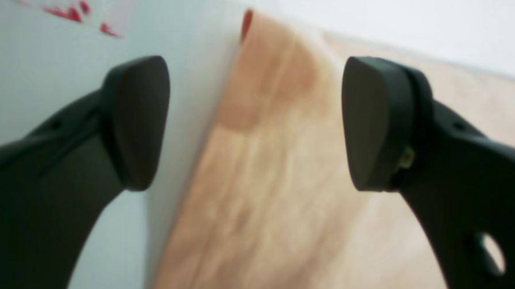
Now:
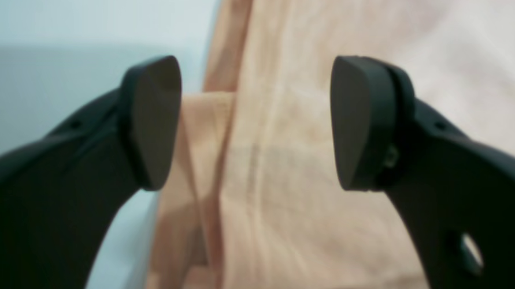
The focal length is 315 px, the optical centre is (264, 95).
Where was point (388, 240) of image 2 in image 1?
out of view
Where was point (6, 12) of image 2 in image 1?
hidden
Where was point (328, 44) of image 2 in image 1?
[401, 236]
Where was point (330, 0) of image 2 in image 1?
hidden
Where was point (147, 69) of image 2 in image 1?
on the gripper
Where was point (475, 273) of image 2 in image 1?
on the gripper
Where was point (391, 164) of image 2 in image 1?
on the gripper
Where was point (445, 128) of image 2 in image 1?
on the gripper
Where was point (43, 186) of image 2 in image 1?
on the gripper
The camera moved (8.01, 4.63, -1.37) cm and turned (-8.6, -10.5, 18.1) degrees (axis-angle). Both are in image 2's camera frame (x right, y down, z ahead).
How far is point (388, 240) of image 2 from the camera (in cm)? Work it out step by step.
Same point in image 1: out of view, so can't triangulate
Estimated depth ≈ 17.0 cm
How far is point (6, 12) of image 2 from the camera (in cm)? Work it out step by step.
Same point in image 1: hidden, so can't triangulate
Estimated depth ≈ 14.3 cm
